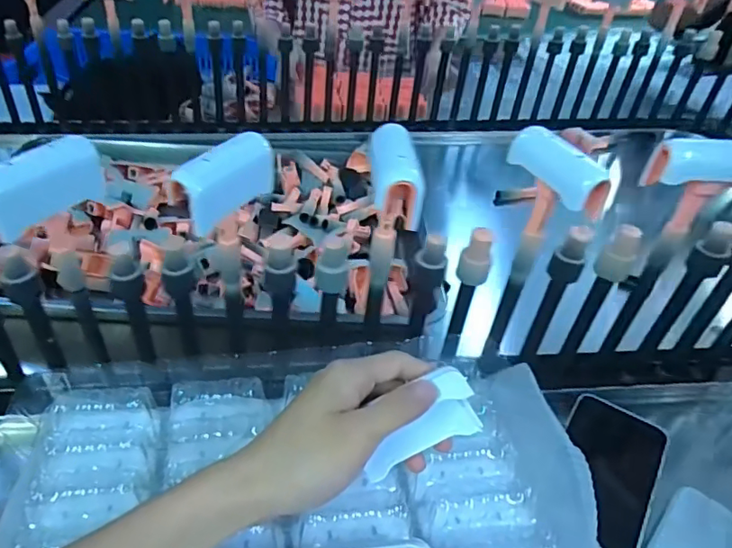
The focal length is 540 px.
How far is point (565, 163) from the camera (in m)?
0.359
